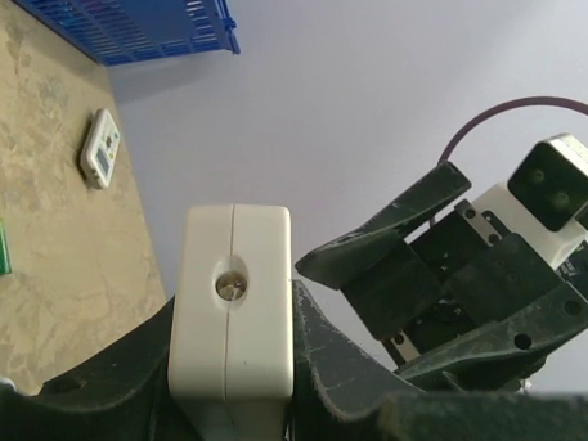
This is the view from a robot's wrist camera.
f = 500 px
Query: I want to know how far pixel 227,194 is from the camera.
1) 39.5 centimetres 2) 19.4 centimetres 3) 80.5 centimetres
Result: 3) 80.5 centimetres
Query: depth of pixel 310,154
1) 48.4 centimetres 2) 133.0 centimetres 3) 29.2 centimetres 4) 80.2 centimetres
Result: 4) 80.2 centimetres
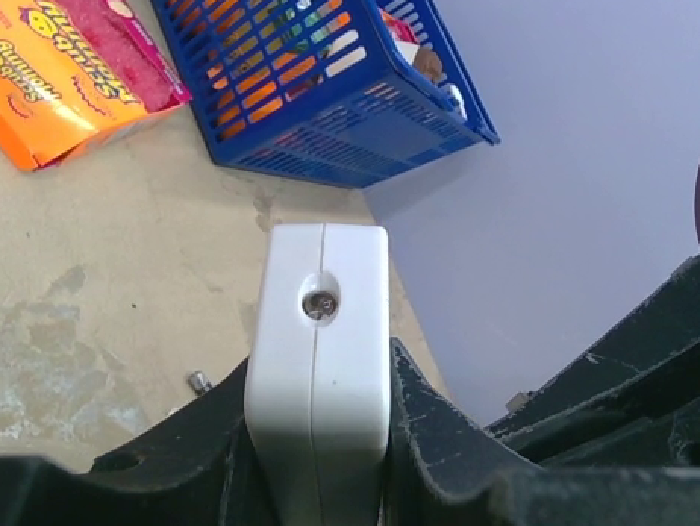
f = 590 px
Query: I want to know how far pixel 603,78 is from the camera.
1) 134.4 centimetres 2) 239.6 centimetres 3) 75.4 centimetres
Result: 3) 75.4 centimetres
Query: depth of pixel 231,266
1) 7.3 centimetres 2) 26.7 centimetres 3) 51.0 centimetres 4) 14.0 centimetres
Result: 3) 51.0 centimetres
